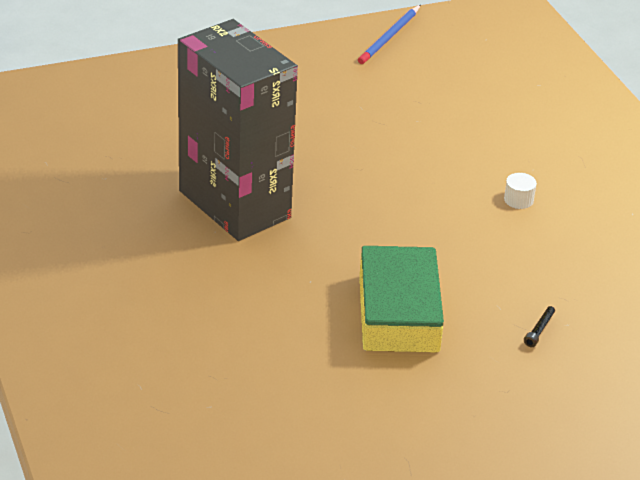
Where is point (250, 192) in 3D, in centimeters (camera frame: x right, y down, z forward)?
(-6.3, -4.3, 150.1)

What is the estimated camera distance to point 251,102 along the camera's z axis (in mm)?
1440

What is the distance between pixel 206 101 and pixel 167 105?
0.738ft

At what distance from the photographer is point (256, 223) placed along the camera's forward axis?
5.018ft

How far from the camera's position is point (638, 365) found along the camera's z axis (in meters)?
1.420

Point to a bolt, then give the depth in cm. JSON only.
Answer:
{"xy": [538, 328], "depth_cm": 143.8}

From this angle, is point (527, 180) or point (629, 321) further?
point (527, 180)

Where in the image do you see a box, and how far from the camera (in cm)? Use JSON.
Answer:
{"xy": [236, 127], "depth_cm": 145.3}

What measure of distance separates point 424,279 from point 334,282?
0.298 feet

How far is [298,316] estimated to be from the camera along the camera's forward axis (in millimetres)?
1450

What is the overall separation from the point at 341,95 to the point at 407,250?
303 mm

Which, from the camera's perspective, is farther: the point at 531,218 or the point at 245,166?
the point at 531,218

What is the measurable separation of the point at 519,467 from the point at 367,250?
254 millimetres

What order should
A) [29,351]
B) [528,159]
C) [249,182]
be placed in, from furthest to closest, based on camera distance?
1. [528,159]
2. [249,182]
3. [29,351]

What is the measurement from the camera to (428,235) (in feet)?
5.077

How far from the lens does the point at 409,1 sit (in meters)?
3.185

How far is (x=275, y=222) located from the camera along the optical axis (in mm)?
1546

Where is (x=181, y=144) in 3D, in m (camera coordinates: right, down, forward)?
(-0.128, -0.088, 1.545)

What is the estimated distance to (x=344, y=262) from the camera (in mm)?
1511
